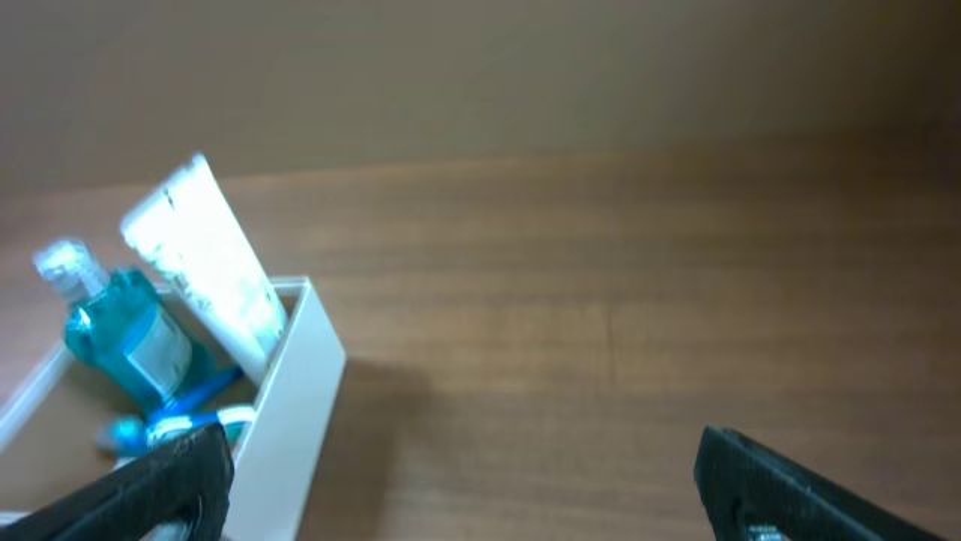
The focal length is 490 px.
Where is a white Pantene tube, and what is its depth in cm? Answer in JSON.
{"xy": [182, 232], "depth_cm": 29.9}
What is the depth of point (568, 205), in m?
0.58
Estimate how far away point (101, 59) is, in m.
0.61
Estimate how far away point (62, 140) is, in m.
0.70
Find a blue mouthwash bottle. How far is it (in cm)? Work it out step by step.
Pixel: (125, 337)
Endpoints: (51, 246), (176, 396)
Apparent span = sqrt((176 - 51)^2 + (396 - 246)^2) = 195 px
Actual span: about 14.6 cm
Distance from the camera = focal length * actual span / apparent span = 490 * 14.6 / 195 = 36.7 cm
